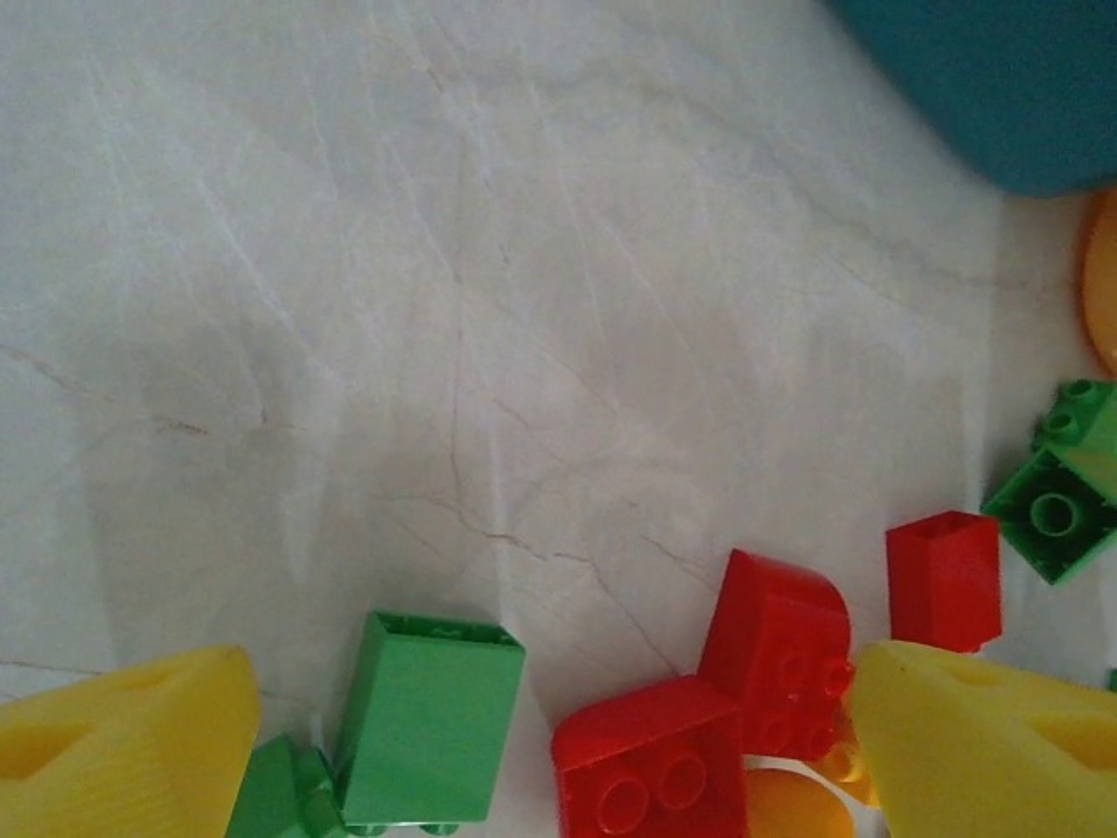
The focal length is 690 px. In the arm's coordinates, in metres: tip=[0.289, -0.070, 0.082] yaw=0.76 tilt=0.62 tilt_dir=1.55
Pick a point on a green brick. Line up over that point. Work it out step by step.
Green brick: pixel (426, 714)
Spot straight below the gripper: (419, 574)
Gap right in the picture: about -0.003 m
Gap up in the picture: about -0.025 m
Picture right, in the arm's axes = (cos(yaw), sin(yaw)) = (cos(0.76), sin(0.76)) = (0.725, 0.689)
Picture up, in the arm's axes = (-sin(yaw), cos(yaw)) = (-0.689, 0.725)
Move = gap right * picture right + gap up * picture up = -0.003 * (0.725, 0.689) + (-0.025) * (-0.689, 0.725) = (0.015, -0.020) m
Target = tip + move = (0.289, -0.070) + (0.015, -0.020) = (0.304, -0.090) m
Length of the move = sqrt(0.015^2 + (-0.020)^2) = 0.025 m
Lined up already (within 0.02 m)? 0.025 >= 0.02, so no
